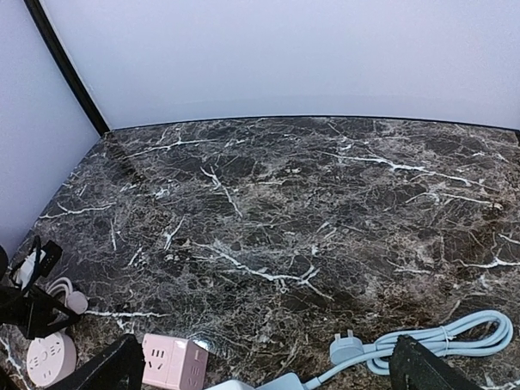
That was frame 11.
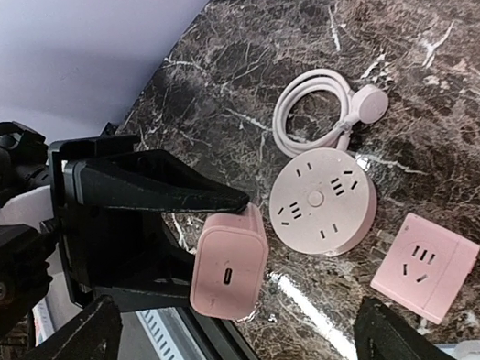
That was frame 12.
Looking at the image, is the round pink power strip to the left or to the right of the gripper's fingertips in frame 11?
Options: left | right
left
